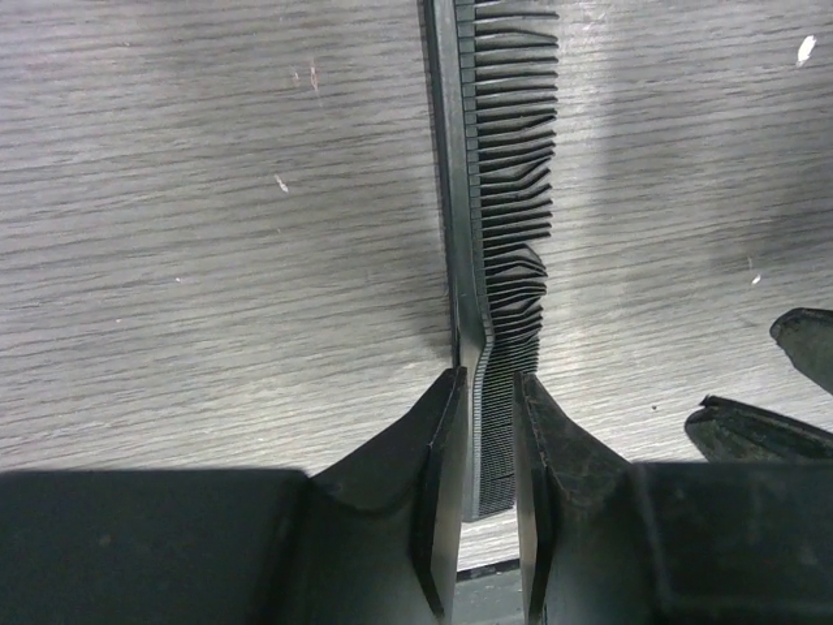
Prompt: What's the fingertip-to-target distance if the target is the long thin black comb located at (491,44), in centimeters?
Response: About 8.2 centimeters

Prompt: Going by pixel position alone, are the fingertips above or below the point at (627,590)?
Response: Above

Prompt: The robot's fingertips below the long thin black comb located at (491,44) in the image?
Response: Yes

